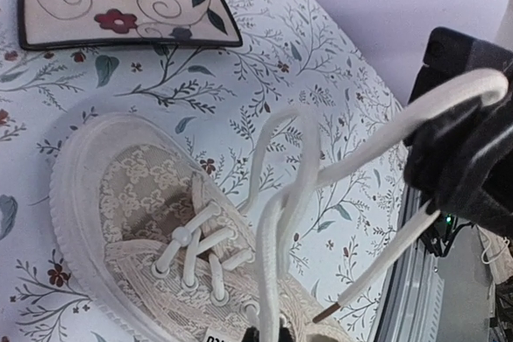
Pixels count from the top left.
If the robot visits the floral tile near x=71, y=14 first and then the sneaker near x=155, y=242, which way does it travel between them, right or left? right
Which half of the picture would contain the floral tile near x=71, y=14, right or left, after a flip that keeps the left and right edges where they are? left
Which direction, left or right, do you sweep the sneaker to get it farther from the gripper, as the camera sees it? left
